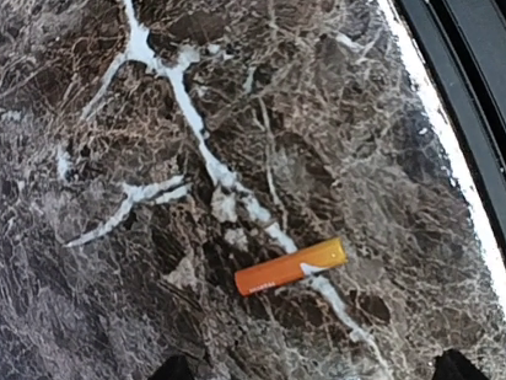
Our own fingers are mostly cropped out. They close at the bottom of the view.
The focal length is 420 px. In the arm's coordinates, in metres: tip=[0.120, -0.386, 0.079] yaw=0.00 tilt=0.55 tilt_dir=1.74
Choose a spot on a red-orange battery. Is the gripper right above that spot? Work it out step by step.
Red-orange battery: at (289, 267)
Where the gripper would land: (332, 309)
Gap right in the picture ≈ -0.015 m
Gap up in the picture ≈ 0.019 m
Picture right, in the arm's axes = (cos(yaw), sin(yaw)) = (cos(0.00), sin(0.00)) = (1.000, 0.000)
Picture up, in the arm's axes = (-sin(yaw), cos(yaw)) = (0.000, 1.000)
Move = gap right × picture right + gap up × picture up = -0.015 × (1.000, 0.000) + 0.019 × (0.000, 1.000) = (-0.015, 0.019) m
New position = tip + move = (0.120, -0.386) + (-0.015, 0.019) = (0.105, -0.367) m
Length of the move = √((-0.015)² + 0.019²) = 0.024 m
Lined up (within 0.02 m)? 0.024 ≥ 0.02, so no
